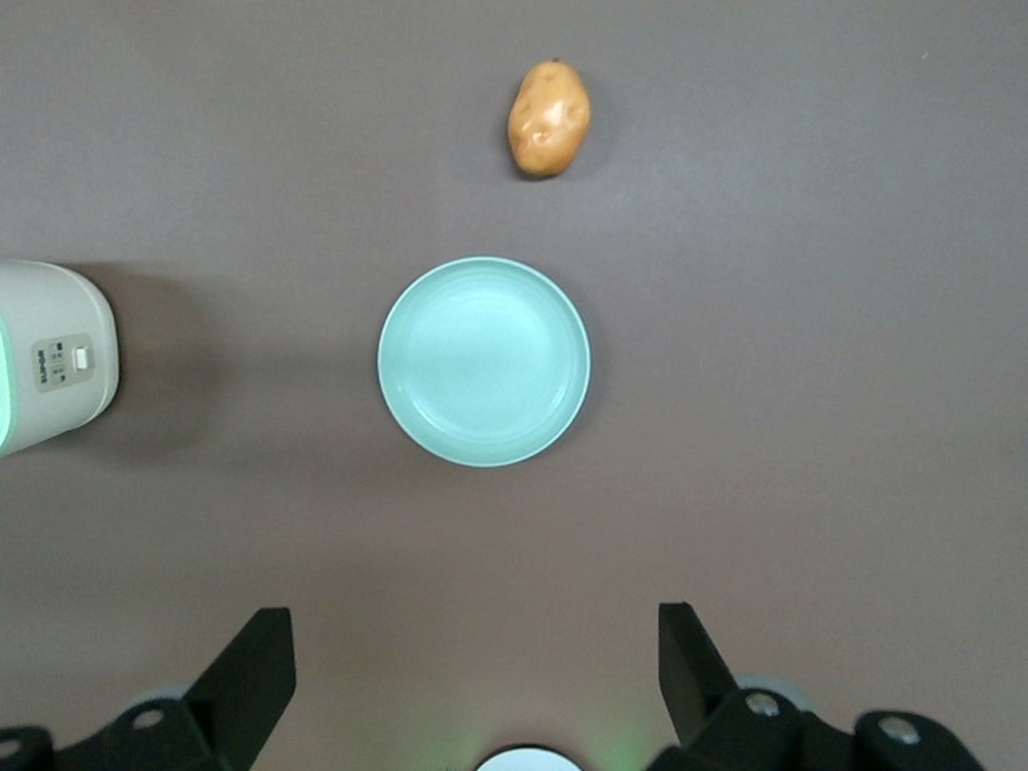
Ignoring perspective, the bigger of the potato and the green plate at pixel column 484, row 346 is the green plate.
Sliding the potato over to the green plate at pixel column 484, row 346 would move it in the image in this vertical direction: down.
